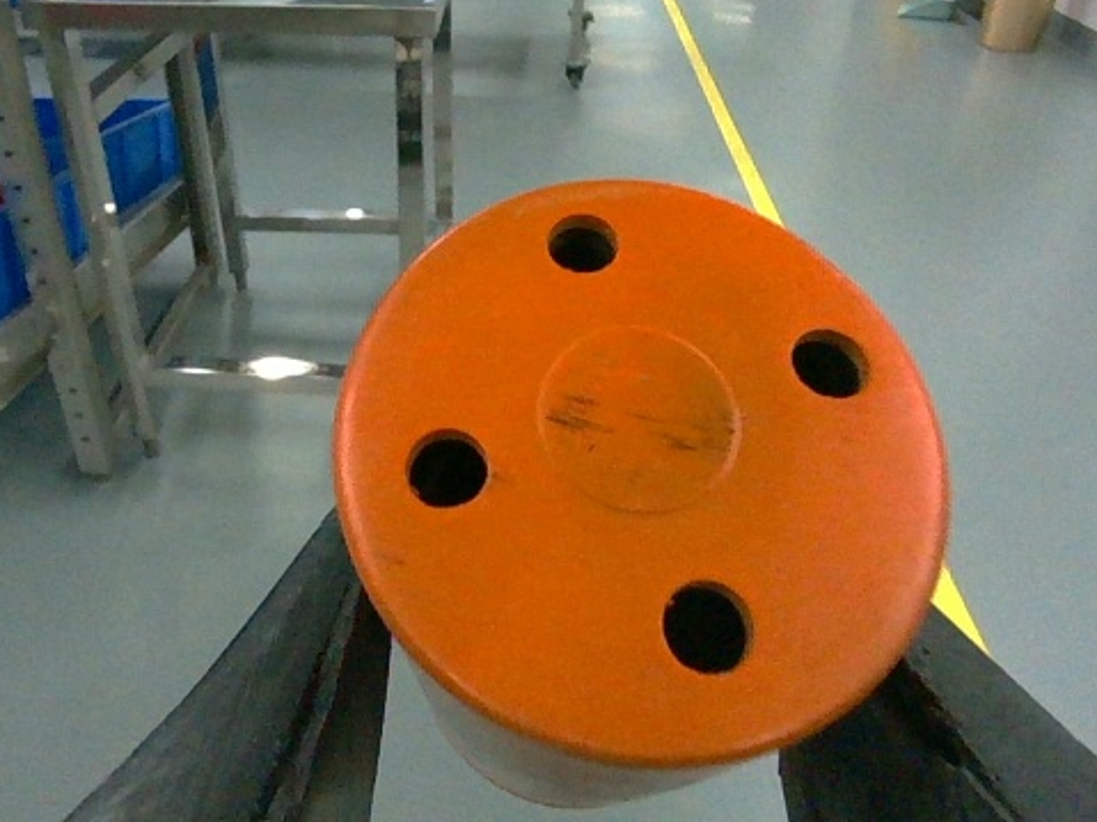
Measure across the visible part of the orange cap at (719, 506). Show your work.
True span ~ 4.5 cm
Edges: (353, 360), (932, 591)
Apparent span = sqrt((932 - 353)**2 + (591 - 360)**2) = 623 px
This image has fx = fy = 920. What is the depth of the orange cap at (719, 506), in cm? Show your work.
Depth = focal length * true span / apparent span = 920 * 4.5 / 623 = 6.6 cm
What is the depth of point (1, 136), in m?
1.196
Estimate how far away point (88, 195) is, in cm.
131.3
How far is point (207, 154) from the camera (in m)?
1.874
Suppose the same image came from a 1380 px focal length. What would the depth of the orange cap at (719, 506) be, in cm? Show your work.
Depth = focal length * true span / apparent span = 1380 * 4.5 / 623 = 10.0 cm
